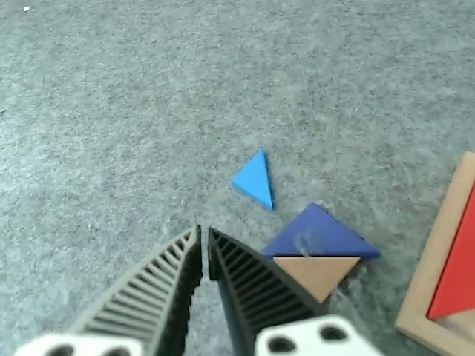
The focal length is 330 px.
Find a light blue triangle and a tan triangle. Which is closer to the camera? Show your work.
Light blue triangle: pixel (254, 180), depth ≈ 22.3 cm
Tan triangle: pixel (316, 274), depth ≈ 17.8 cm
Depths: 17.8 < 22.3
Answer: tan triangle
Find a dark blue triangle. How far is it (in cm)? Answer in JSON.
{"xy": [319, 238], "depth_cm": 18.7}
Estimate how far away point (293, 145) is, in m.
0.243
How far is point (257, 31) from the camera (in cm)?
31.7
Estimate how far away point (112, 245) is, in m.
0.217
